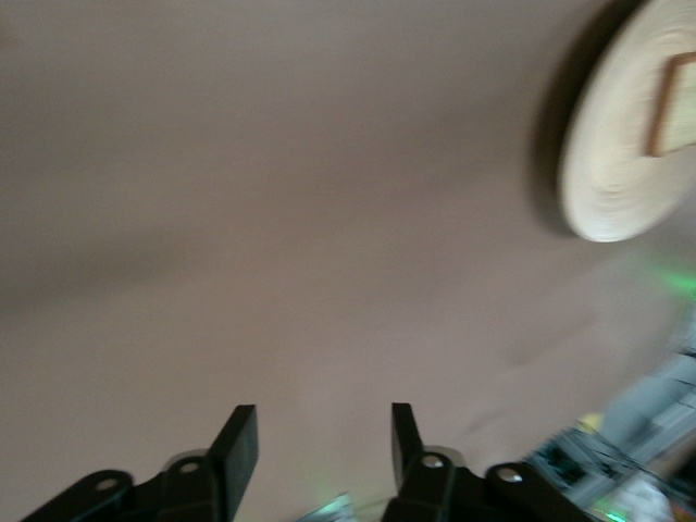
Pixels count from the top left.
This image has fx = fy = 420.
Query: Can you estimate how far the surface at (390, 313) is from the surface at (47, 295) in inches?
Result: Approximately 12.8 inches.
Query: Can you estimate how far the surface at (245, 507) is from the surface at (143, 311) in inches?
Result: Approximately 13.2 inches.
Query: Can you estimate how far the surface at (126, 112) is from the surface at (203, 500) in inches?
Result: Approximately 10.6 inches.
